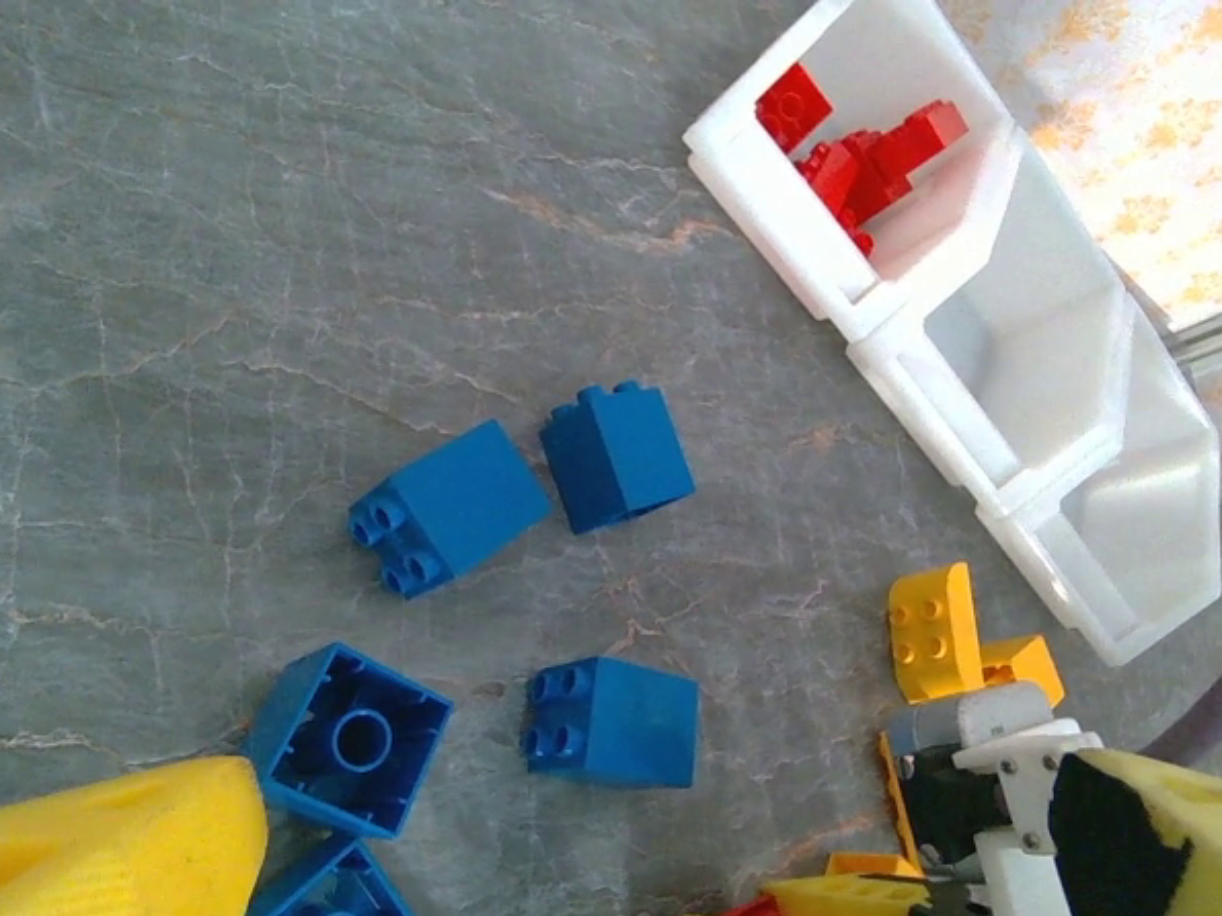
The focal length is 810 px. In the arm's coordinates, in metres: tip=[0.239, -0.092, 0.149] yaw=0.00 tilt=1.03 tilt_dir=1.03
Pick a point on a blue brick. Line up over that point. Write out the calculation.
Blue brick: at (613, 446)
Spot straight below the gripper: (335, 803)
Gap right in the image ≈ 0.076 m
Gap up in the image ≈ 0.106 m
Image right, in the arm's axes = (cos(yaw), sin(yaw)) = (cos(0.00), sin(0.00)) = (1.000, 0.000)
Image up, in the arm's axes = (-sin(yaw), cos(yaw)) = (0.000, 1.000)
Move = gap right × image right + gap up × image up = 0.076 × (1.000, 0.000) + 0.106 × (0.000, 1.000) = (0.076, 0.106) m
Goal = tip + move = (0.239, -0.092) + (0.076, 0.106) = (0.315, 0.014) m
Distance to move = √(0.076² + 0.106²) = 0.130 m
Already lined up (within 0.02 m)? 0.130 ≥ 0.02, so no
